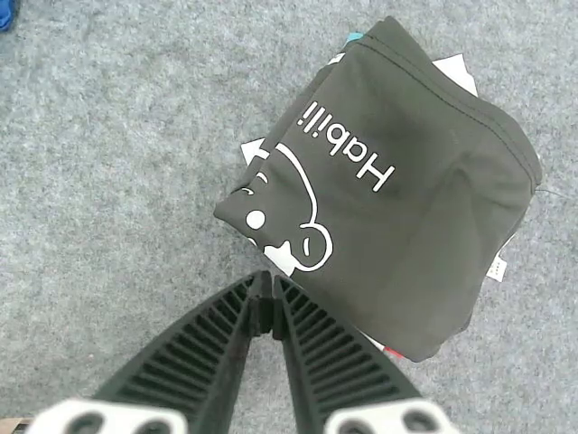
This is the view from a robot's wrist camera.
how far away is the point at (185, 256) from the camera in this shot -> 285 mm
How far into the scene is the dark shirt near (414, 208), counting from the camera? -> 249 mm
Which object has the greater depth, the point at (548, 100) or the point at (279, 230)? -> The point at (548, 100)
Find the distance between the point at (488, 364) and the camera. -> 356 mm
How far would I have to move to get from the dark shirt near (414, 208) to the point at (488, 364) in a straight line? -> 195 mm
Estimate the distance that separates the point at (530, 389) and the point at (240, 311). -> 363 mm
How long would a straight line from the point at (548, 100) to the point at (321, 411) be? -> 382 mm
